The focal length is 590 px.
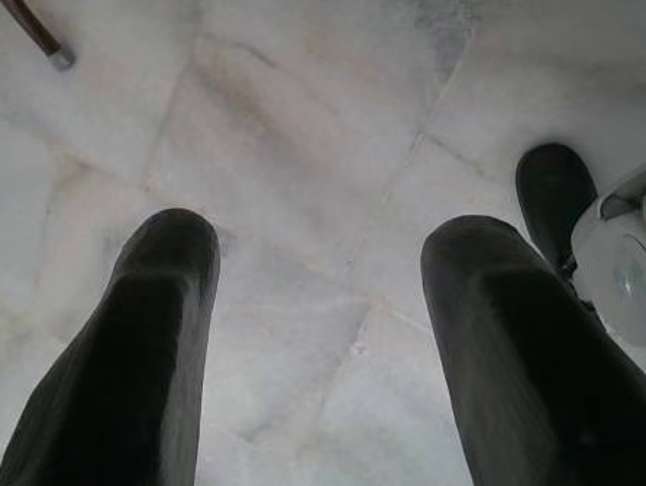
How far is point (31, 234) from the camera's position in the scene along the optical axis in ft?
2.502

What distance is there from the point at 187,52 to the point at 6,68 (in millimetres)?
258

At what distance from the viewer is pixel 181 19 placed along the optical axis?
0.659m

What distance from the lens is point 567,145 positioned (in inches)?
23.66

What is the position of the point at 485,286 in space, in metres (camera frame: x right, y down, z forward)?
(0.020, 0.005, 0.078)

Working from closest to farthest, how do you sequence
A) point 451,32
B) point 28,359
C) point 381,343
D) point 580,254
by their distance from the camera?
1. point 580,254
2. point 451,32
3. point 381,343
4. point 28,359

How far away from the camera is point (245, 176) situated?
2.217 ft

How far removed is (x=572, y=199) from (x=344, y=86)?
25.1cm

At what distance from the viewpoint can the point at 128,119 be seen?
0.695 meters

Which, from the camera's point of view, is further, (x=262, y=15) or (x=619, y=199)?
(x=262, y=15)

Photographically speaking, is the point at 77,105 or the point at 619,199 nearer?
the point at 619,199

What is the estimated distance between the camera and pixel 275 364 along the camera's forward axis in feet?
2.342

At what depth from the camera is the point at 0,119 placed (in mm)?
743

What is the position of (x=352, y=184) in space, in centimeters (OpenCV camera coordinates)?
(3.1, -6.3, 65.2)

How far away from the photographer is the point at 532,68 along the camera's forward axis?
0.596 meters

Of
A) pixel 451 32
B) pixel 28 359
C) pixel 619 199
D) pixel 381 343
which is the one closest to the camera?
pixel 619 199

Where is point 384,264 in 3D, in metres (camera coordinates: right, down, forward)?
(0.066, 0.023, 0.662)

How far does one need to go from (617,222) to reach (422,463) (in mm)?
465

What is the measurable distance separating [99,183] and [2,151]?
0.153m

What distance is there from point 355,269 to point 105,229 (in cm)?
31.6

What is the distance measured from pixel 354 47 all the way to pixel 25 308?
0.550m

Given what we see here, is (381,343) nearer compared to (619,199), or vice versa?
(619,199)

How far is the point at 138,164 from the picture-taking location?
70.3cm
